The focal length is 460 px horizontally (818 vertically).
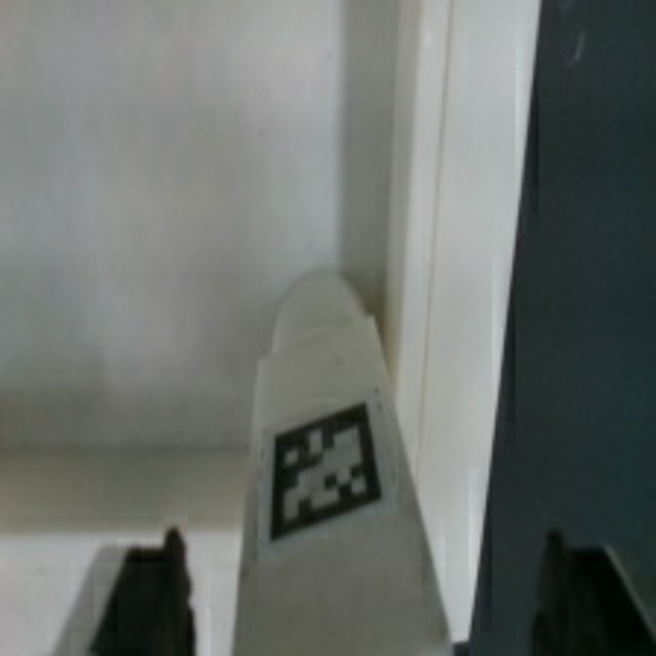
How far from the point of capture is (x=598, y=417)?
0.552ft

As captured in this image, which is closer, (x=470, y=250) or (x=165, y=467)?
(x=470, y=250)

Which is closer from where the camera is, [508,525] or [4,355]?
[4,355]

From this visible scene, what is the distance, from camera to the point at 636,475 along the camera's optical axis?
17.5cm

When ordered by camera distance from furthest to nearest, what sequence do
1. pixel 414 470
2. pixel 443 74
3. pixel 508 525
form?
pixel 508 525 > pixel 414 470 > pixel 443 74

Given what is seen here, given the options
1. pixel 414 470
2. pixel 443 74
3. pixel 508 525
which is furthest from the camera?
pixel 508 525

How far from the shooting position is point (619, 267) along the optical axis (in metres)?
0.156

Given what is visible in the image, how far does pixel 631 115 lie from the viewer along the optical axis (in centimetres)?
14.5

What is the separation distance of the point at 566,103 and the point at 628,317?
51 mm

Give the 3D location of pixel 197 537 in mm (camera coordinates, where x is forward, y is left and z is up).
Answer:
(133, 39, -35)

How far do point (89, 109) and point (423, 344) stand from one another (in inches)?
3.93

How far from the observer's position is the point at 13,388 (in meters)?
0.145

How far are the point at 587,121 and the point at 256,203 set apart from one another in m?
0.103

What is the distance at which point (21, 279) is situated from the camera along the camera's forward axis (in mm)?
139

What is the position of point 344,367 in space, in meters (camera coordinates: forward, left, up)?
(0.110, -0.003, -0.006)

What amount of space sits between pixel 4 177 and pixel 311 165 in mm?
88

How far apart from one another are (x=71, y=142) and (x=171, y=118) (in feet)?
0.092

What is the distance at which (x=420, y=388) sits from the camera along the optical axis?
5.04 inches

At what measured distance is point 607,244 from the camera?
15.4cm

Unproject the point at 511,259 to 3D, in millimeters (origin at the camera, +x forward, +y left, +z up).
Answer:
(121, -47, 9)

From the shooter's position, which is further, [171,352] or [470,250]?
[171,352]

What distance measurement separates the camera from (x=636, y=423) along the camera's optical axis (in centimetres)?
17.0

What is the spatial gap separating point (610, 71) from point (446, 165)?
0.217 ft
